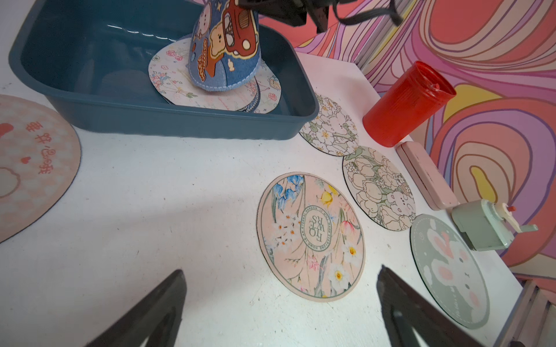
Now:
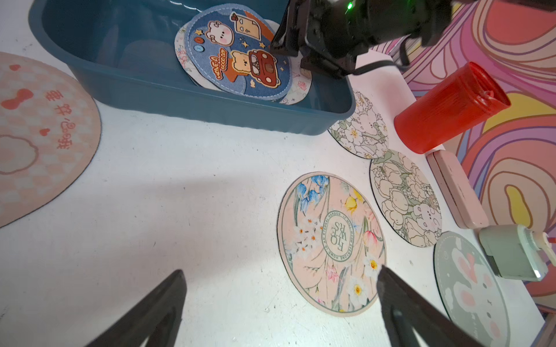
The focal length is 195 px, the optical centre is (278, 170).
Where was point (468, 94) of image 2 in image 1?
[418, 89]
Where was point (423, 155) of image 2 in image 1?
[393, 148]
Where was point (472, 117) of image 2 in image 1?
[426, 109]
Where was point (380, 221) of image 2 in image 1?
[356, 211]
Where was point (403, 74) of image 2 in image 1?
[369, 78]
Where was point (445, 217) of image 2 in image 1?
[418, 202]
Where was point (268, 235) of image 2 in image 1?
[249, 233]
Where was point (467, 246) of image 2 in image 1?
[441, 226]
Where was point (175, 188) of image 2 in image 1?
[156, 199]
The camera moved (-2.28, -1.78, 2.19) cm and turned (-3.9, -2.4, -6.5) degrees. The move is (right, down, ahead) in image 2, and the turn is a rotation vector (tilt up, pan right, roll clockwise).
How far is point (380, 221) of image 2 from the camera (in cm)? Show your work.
Match in image 1: (356, 211)
Lens distortion: small
Without the rotation = (356, 211) rotated by (3.9, 2.4, 6.5) degrees = (360, 207)
Shift in x = 360 - 380 = -20 px
Pixels from centre = 360 - 278 = 82 px
Depth = (focal length * move right - pixels from centre * move ahead) / shift = (195 * (-2.28) - 82 * 2.19) / (-20) = (-444.6 - 179.58) / (-20) = -624.18 / (-20) = 31.2 cm
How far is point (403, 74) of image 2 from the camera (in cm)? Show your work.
Match in image 1: (369, 78)
Lens distortion: small, but non-square pixels can throw off triangulation
Estimated depth ≈ 66.5 cm
